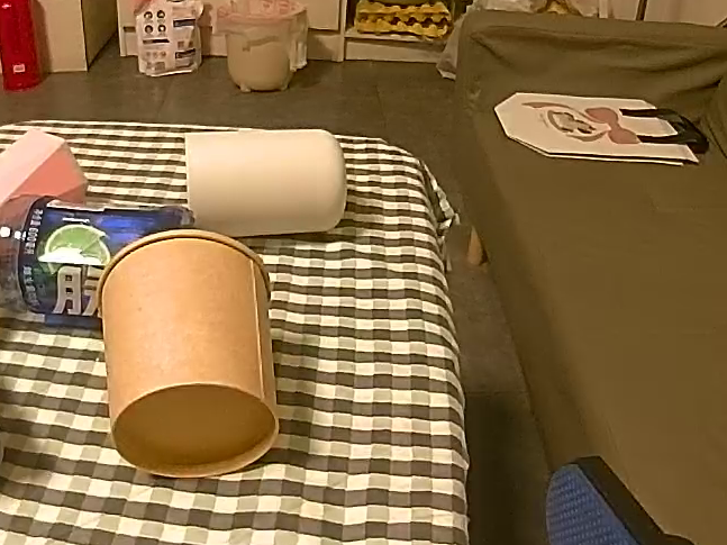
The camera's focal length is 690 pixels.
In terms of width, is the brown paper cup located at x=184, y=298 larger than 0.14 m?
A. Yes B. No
B
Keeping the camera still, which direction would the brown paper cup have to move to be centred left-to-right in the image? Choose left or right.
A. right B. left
A
